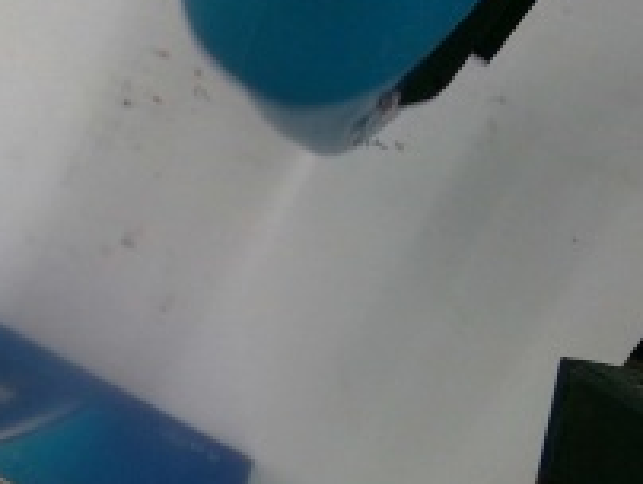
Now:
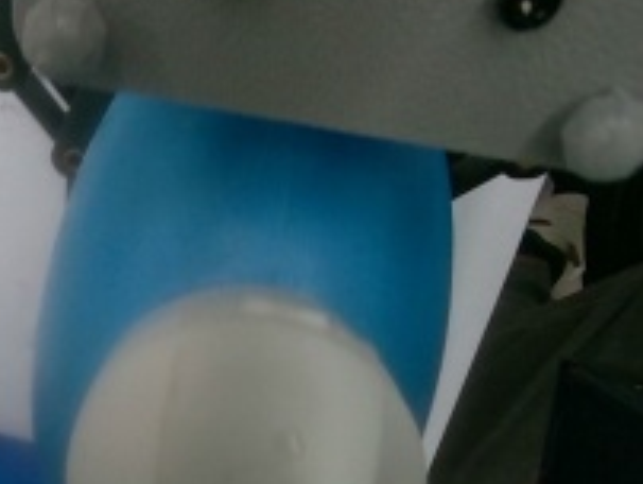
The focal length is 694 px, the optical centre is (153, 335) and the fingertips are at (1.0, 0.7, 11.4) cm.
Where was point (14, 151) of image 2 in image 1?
[195, 130]
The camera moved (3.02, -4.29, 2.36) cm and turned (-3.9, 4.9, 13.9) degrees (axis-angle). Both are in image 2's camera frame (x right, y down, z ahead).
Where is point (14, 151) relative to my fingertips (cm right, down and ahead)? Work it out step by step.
In image 1: (195, 130)
Lens distortion: small
With the camera's turn undone = (195, 130) rotated by (3.9, -4.9, -13.9) degrees = (79, 81)
Parallax in y = 81 − 151 = -70 px
Pixels from centre = 81 − 335 = -254 px
Depth = (focal length × move down − pixels from centre × move ahead) ÷ parallax = (694 × (-4.29) − (-254) × 2.36) ÷ (-70) = (-2977.26 − (-599.44)) ÷ (-70) = -2377.82 ÷ (-70) = 34.0 cm
Right of the camera = (x − centre x) × depth ÷ focal length = (14 − 153) × 34.0 ÷ 694 = -6.8 cm
Down from the camera = (y − centre y) × depth ÷ focal length = (151 − 335) × 34.0 ÷ 694 = -9.0 cm
From the fingertips = (right, down, depth) − fingertips = (-6.8, -9.0, 34.0) − (1.0, 0.7, 11.4) = (-7.8, -9.7, 22.6) cm
If I closed now, would that point be between the fingertips? no
